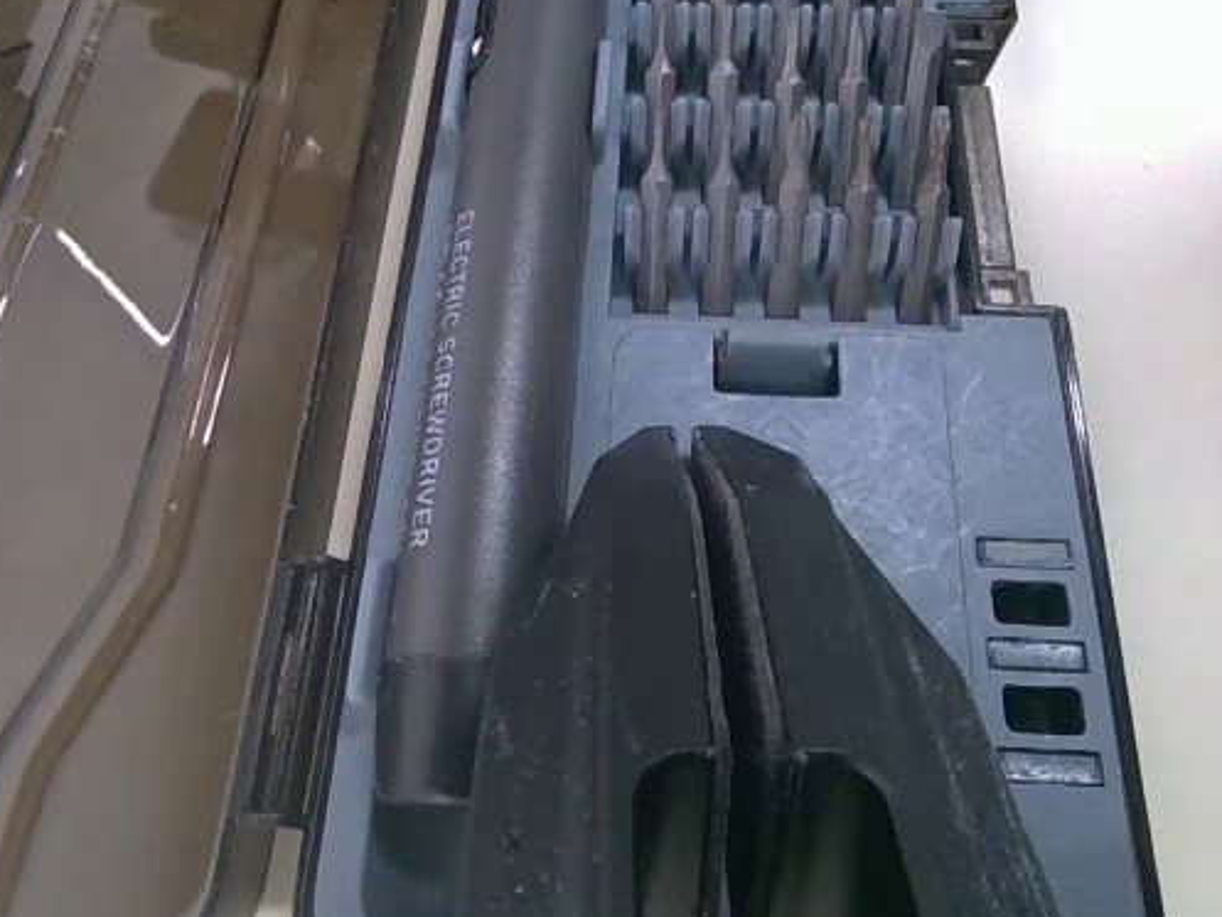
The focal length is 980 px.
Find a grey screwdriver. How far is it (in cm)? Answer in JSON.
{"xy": [485, 492], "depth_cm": 9.6}
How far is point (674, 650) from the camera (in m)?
0.06
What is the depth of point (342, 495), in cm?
12.3
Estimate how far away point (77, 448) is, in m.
0.13
